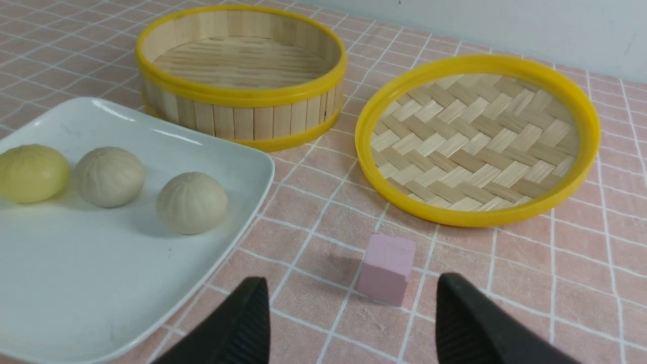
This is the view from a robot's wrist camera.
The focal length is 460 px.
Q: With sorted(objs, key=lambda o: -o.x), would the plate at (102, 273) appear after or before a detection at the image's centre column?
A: after
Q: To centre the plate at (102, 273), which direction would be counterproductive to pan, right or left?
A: right
